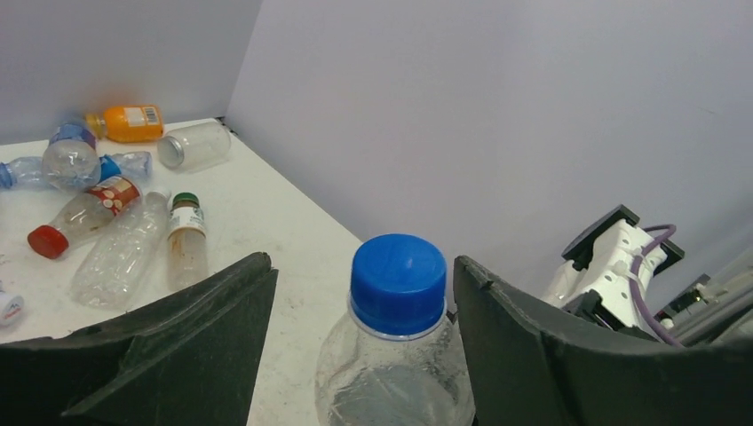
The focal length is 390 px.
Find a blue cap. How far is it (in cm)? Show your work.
Position in the image: (399, 275)
Edge pixels: (398, 234), (398, 335)
Size in pixels = 335 - 234 = 101 px
True size: about 3.3 cm
Depth = focal length * true size / size in pixels = 390 * 3.3 / 101 = 12.7 cm
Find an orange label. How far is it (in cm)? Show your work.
Position in the image: (116, 191)
Edge pixels: (102, 204), (127, 179)
Size in pixels = sqrt((127 - 102)^2 + (204 - 179)^2) = 35 px
True size: about 5.3 cm
Depth = focal length * true size / size in pixels = 390 * 5.3 / 35 = 59.1 cm
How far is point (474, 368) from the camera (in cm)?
12.4
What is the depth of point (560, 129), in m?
0.652
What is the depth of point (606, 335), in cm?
7.5
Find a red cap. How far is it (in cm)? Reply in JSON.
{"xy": [48, 241], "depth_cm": 46.7}
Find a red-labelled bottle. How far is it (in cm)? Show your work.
Position in the image: (98, 204)
Edge pixels: (70, 200), (96, 233)
Size in pixels = sqrt((96 - 70)^2 + (233 - 200)^2) = 42 px
True size: about 5.3 cm
Depth = focal length * true size / size in pixels = 390 * 5.3 / 42 = 49.2 cm
